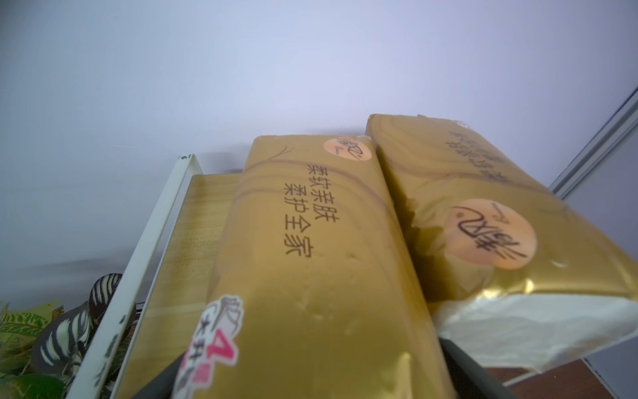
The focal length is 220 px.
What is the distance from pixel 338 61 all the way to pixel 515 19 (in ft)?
0.76

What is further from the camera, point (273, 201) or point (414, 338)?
point (273, 201)

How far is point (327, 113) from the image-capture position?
314 mm

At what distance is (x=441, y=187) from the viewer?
0.11 meters

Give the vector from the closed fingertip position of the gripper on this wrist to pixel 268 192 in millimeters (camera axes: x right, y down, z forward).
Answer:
(-22, -59, 4)

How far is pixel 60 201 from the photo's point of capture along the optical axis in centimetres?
32.0

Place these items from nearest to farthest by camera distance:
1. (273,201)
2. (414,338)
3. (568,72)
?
(414,338) → (273,201) → (568,72)

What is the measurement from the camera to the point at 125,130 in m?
0.28

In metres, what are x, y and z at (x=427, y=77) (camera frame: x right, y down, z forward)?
(0.150, -0.174, 0.309)

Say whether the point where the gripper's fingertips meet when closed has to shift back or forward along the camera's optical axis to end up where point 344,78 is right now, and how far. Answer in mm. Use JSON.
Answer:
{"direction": "forward", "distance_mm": 195}

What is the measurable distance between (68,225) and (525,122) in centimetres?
76.1

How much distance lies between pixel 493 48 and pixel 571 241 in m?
0.34

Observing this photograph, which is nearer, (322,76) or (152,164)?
(322,76)

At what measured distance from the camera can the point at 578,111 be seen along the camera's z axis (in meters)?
0.39

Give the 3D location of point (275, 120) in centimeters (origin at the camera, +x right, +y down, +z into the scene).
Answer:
(-6.0, -11.8, 30.6)

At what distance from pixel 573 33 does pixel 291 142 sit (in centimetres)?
44.8

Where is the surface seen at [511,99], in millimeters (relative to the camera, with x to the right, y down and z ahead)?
(304, -168, 353)

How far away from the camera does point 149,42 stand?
0.24 m

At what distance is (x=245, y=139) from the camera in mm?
315

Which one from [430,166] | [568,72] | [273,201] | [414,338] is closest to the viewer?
[414,338]

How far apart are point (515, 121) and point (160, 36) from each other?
0.52 m

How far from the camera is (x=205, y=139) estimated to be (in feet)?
1.00

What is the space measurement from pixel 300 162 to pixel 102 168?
338 millimetres

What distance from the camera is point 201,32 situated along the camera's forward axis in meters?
0.24

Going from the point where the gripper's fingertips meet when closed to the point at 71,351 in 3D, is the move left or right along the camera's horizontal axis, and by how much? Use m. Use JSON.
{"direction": "left", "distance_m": 0.253}

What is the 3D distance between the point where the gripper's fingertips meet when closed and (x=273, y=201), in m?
0.06

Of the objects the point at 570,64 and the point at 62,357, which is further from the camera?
the point at 570,64
